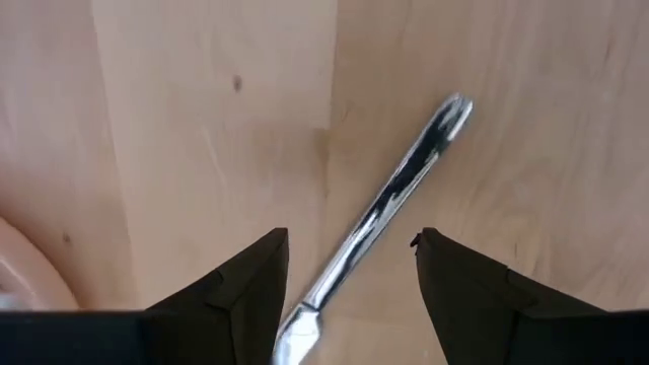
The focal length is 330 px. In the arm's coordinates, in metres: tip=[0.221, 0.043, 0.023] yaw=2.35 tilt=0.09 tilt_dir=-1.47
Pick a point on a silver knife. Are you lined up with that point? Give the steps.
Silver knife: at (394, 193)
Where the gripper would land: (356, 207)
Gap right in the picture ≈ 0.017 m
Gap up in the picture ≈ 0.007 m
Picture right, in the arm's axes = (cos(yaw), sin(yaw)) = (cos(2.35), sin(2.35)) = (-0.703, 0.711)
Picture up, in the arm's axes = (-sin(yaw), cos(yaw)) = (-0.711, -0.703)
Move = gap right * picture right + gap up * picture up = 0.017 * (-0.703, 0.711) + 0.007 * (-0.711, -0.703) = (-0.017, 0.007) m
Target = tip + move = (0.221, 0.043) + (-0.017, 0.007) = (0.204, 0.050) m
Length of the move = sqrt((-0.017)^2 + 0.007^2) = 0.018 m
Lined up (within 0.02 m)? 0.018 < 0.02, so yes
